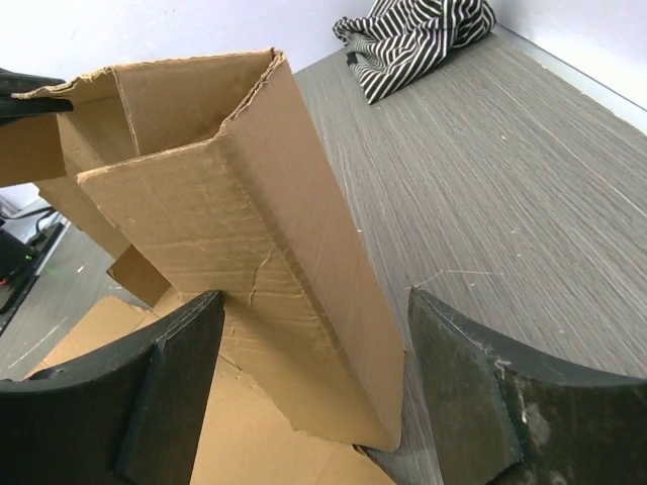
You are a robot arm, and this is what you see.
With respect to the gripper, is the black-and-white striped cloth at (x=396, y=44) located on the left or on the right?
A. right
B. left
A
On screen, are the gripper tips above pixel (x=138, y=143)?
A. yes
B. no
B
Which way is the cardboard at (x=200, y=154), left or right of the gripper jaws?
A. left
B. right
A
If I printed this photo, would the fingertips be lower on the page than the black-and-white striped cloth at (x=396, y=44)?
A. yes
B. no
A
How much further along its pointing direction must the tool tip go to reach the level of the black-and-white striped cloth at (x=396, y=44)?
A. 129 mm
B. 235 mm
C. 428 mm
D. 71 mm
C
